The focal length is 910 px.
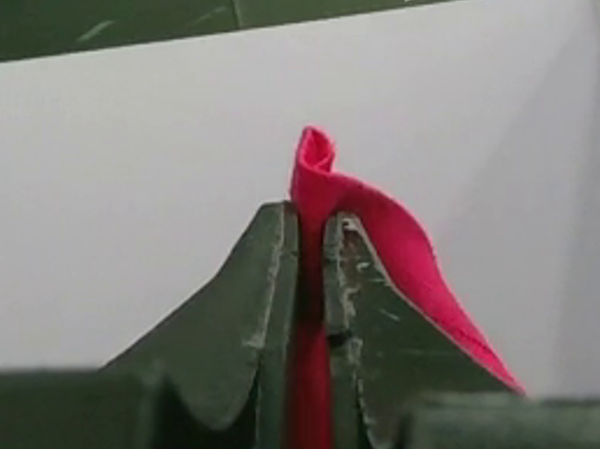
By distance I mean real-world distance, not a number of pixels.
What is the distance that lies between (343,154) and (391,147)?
58mm

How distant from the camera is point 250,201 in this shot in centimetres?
85.3

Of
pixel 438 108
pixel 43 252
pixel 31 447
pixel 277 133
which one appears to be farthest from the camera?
pixel 438 108

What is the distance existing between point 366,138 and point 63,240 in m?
0.313

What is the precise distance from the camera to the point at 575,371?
103.9cm

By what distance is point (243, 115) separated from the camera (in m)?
0.847

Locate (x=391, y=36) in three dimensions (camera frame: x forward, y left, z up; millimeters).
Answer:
(920, -95, 195)

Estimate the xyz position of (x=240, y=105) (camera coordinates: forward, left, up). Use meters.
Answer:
(0.845, 0.055, 0.112)

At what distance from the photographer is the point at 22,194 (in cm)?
75.9

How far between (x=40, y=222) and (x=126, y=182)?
0.080 meters

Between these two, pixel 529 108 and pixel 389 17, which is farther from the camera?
pixel 529 108

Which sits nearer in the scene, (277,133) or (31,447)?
(31,447)

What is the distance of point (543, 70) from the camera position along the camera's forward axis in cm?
101.2

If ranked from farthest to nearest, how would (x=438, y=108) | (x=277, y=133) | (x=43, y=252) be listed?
1. (x=438, y=108)
2. (x=277, y=133)
3. (x=43, y=252)

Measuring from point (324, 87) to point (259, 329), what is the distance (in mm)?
804

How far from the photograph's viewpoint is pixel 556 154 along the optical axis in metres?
1.024

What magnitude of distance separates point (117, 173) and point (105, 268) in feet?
0.270

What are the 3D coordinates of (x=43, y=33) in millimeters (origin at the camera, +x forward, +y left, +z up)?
(1067, 306, 228)

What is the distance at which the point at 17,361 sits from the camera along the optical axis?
762 mm

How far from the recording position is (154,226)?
81.2 cm

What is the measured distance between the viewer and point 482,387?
0.081 metres

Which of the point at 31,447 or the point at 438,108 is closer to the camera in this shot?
the point at 31,447

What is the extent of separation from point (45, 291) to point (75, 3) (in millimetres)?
447
